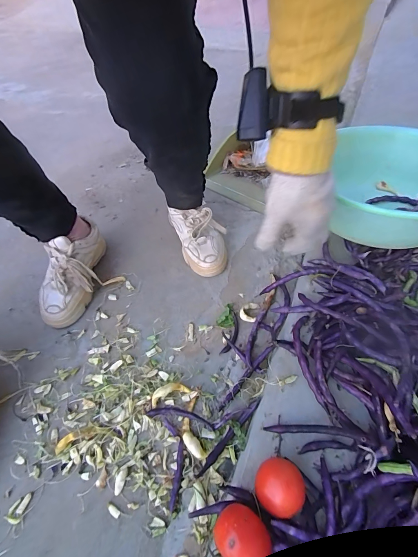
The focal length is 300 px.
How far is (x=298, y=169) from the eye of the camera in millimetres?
340

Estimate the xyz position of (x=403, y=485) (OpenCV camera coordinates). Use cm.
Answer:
(20.4, 21.9, 31.8)

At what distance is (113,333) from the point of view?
55.4cm

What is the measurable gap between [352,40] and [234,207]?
49.4 cm

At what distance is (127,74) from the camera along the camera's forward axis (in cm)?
31.0

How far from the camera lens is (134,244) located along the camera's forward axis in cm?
69.8

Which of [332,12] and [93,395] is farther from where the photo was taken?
[93,395]

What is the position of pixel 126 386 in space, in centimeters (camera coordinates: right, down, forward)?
(-13.3, 17.6, 49.0)

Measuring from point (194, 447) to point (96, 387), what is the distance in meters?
0.19

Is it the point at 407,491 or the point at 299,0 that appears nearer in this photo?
the point at 299,0

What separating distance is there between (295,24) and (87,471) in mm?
575

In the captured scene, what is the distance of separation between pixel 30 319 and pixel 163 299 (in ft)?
0.83

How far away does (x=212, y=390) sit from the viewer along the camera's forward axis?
0.49 m

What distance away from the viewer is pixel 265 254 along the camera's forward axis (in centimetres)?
66.0

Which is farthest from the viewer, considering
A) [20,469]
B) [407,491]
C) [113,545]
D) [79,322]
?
[79,322]

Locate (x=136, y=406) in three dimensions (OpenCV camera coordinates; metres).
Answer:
(-0.113, 0.198, 0.468)

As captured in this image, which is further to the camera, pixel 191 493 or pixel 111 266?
pixel 111 266

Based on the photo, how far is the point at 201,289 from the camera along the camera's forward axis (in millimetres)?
616

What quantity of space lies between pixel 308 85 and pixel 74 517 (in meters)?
0.58

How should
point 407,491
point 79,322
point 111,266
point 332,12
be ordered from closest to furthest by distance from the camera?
point 332,12 < point 407,491 < point 79,322 < point 111,266

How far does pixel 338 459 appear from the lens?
378 mm

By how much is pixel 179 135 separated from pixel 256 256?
35.6 cm

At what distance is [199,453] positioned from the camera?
0.42 metres
